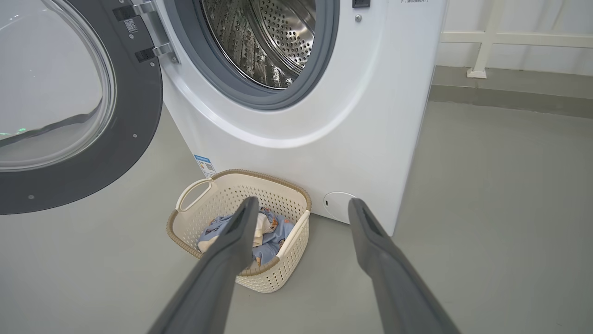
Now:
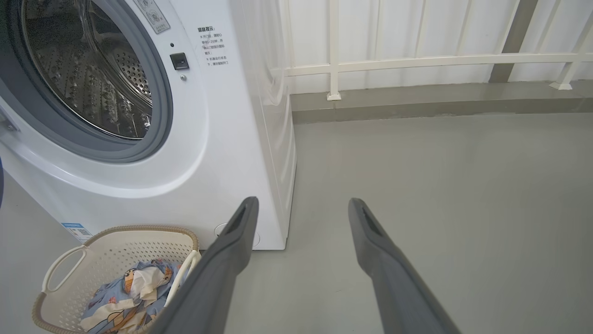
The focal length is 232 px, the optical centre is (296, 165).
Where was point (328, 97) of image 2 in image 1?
[469, 73]
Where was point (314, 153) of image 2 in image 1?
[439, 138]
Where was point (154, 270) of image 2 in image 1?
[264, 217]
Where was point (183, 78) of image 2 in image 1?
[358, 18]
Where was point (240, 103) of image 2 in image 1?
[422, 56]
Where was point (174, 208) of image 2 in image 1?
[295, 164]
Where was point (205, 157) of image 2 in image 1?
[349, 117]
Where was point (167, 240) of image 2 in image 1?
[280, 192]
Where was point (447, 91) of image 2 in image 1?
out of view
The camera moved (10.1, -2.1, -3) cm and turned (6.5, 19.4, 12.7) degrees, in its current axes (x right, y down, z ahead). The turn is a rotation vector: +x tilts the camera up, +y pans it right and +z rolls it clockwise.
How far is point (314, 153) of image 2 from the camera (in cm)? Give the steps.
Match in image 1: (439, 138)
Lens distortion: small
Without the rotation = (439, 138) rotated by (-6.5, -19.4, -12.7) degrees = (341, 148)
Shift in x = 341 - 314 = 27 px
Pixels from centre = 341 - 296 = 45 px
Depth = (focal length * move right - pixels from centre * move ahead) / shift = (232 * 10.1 - 45 * (-3)) / 27 = (2343.2 - (-135)) / 27 = 2478.2 / 27 = 91.8 cm
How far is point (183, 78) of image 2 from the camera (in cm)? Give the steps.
Match in image 1: (358, 18)
Lens distortion: small
Without the rotation = (358, 18) rotated by (-6.5, -19.4, -12.7) degrees = (249, 53)
Shift in x = 249 - 183 = 66 px
Pixels from centre = 249 - 296 = -47 px
Depth = (focal length * move right - pixels from centre * move ahead) / shift = (232 * 10.1 - (-47) * (-3)) / 66 = (2343.2 - 141) / 66 = 2202.2 / 66 = 33.4 cm
